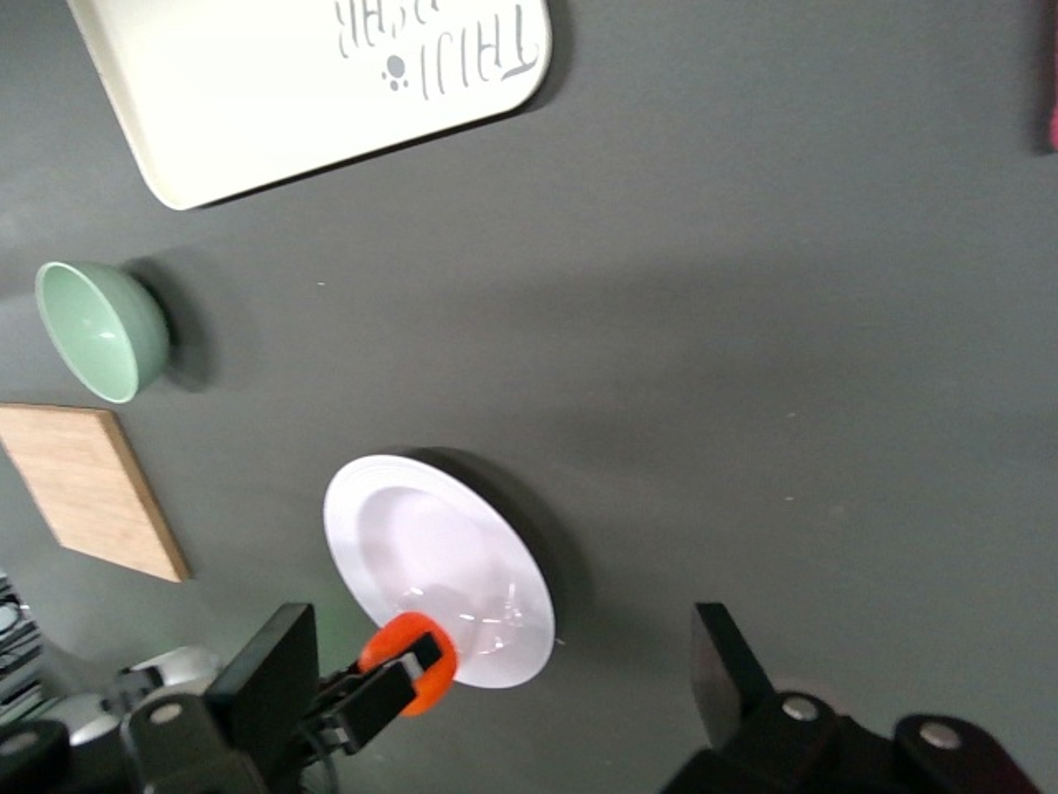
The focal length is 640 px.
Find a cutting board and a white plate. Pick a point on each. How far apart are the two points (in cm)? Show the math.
Cutting board: at (75, 462), depth ≈ 82.4 cm
White plate: at (417, 541), depth ≈ 53.5 cm
Difference in the image plane ≈ 50.1 cm
Depth difference = 82.4 - 53.5 = 28.9 cm
Total distance = √(difference in the image plane² + depth difference²) = √(50.1² + 28.9²) = 57.8 cm
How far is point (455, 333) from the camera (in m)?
0.43
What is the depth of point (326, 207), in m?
0.44
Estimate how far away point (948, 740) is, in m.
0.09
